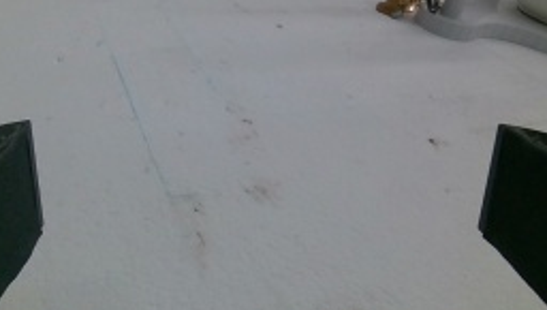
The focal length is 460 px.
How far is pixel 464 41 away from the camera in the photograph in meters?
0.440

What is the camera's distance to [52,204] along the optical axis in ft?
0.600

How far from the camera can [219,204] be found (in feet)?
0.682

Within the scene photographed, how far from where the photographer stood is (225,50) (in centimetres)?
32.0

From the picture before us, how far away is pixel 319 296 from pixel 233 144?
9.1cm

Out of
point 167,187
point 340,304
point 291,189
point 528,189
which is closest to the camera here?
point 528,189

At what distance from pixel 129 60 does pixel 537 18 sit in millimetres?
423

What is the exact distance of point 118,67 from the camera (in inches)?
10.67

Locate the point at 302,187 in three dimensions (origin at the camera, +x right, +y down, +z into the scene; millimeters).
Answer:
(13, 15, 230)

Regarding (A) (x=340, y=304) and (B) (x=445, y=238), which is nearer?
(A) (x=340, y=304)

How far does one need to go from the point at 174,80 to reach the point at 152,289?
144 millimetres

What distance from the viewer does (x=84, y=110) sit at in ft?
0.764

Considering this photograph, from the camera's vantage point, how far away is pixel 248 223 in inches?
8.03

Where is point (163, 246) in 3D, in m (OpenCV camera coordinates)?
(-0.044, 0.036, 0.183)

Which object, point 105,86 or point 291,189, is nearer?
point 291,189

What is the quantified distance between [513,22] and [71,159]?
1.448 feet

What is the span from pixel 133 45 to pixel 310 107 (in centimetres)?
12.3

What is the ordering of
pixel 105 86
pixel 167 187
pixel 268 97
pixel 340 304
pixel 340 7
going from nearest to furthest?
pixel 340 304 < pixel 167 187 < pixel 105 86 < pixel 268 97 < pixel 340 7

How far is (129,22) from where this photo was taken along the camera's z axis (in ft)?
1.046

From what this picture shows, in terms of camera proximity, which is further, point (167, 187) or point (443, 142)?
point (443, 142)

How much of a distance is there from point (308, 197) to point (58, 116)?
0.132 metres

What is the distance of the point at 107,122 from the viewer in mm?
230

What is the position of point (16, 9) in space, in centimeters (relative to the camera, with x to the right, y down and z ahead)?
(-17.9, -10.1, 29.4)
